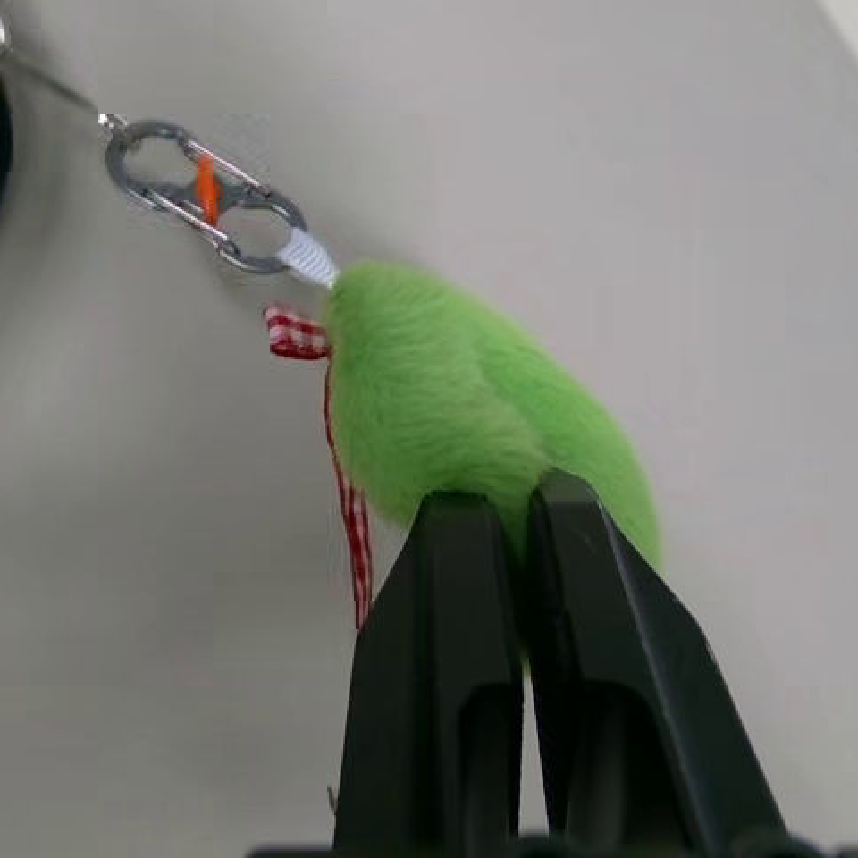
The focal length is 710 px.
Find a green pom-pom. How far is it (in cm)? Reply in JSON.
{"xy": [451, 401], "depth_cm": 9.5}
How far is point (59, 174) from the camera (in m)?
0.13
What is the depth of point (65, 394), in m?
0.13
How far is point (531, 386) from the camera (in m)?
0.10
